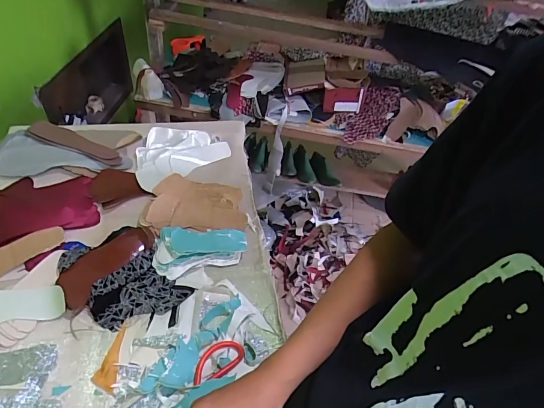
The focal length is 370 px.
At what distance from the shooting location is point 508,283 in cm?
22.2

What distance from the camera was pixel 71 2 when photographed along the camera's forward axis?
140.2 cm

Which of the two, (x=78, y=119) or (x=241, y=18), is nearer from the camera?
(x=241, y=18)

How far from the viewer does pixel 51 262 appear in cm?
70.4

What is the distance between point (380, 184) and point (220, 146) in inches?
41.64

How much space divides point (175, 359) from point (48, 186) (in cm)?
50.5

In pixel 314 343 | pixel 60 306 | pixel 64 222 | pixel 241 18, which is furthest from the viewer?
pixel 241 18

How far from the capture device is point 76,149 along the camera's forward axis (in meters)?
0.87

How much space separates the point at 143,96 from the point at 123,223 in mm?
615

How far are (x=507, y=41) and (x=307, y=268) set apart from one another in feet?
3.69

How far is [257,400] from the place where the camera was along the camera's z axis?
14.50 inches

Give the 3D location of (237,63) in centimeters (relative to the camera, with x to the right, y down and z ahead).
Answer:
(-12.9, -51.4, 134.0)

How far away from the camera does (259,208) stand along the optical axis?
186.7 centimetres

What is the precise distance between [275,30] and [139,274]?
0.98 metres

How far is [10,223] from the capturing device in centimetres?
73.0

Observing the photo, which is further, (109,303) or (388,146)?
(388,146)

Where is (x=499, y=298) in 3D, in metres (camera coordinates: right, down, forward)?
(0.136, 0.057, 0.226)

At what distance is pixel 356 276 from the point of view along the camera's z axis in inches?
17.36

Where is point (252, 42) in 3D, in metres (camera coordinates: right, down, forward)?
(-0.078, -0.621, 1.417)

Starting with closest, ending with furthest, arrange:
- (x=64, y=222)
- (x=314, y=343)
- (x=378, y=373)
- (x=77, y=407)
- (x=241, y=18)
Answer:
(x=378, y=373), (x=314, y=343), (x=77, y=407), (x=64, y=222), (x=241, y=18)

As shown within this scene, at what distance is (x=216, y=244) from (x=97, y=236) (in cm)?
26.2

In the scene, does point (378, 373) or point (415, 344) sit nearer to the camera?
point (415, 344)

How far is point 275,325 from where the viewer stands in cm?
70.8
